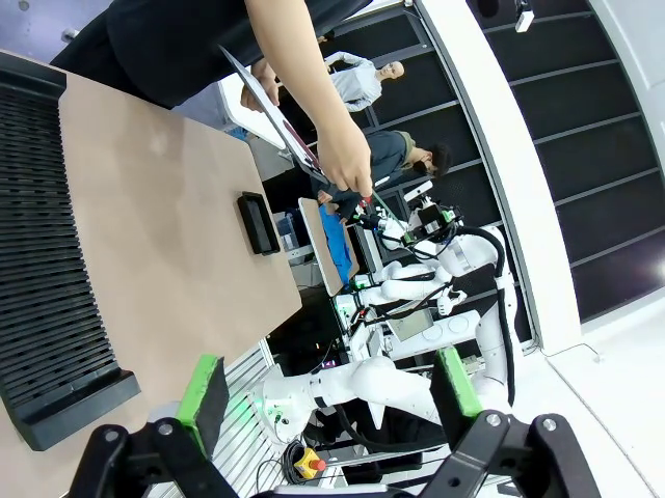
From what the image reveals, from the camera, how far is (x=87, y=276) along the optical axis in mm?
423

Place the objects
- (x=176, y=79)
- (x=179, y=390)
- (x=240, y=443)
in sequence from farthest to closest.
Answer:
(x=240, y=443) > (x=176, y=79) > (x=179, y=390)

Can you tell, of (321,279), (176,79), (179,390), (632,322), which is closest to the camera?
(179,390)

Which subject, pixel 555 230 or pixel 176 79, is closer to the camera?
pixel 176 79

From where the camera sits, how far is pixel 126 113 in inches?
24.41

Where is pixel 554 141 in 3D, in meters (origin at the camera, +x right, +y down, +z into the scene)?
(2.899, -1.477, 4.167)

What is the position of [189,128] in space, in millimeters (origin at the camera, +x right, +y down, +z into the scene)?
(-354, -316, 857)

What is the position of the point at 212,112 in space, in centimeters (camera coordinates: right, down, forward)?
(-91.8, -109.3, 265.6)

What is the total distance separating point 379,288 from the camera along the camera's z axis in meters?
2.129

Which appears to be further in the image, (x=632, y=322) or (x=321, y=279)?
(x=632, y=322)

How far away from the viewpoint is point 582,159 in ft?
13.471

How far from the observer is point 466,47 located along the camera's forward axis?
162.26 inches

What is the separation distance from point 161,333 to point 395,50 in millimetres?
5088

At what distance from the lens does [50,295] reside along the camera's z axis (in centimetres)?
35.5

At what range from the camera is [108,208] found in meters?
0.526

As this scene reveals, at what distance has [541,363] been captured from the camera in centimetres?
421.2

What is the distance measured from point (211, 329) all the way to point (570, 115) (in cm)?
515.5

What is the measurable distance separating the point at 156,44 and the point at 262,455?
1.060 meters

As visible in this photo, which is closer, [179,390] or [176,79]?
[179,390]

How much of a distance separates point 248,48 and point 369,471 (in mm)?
2853

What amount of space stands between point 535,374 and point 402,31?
4.843 metres

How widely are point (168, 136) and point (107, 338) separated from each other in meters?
0.507

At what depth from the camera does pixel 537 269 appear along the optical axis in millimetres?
4288
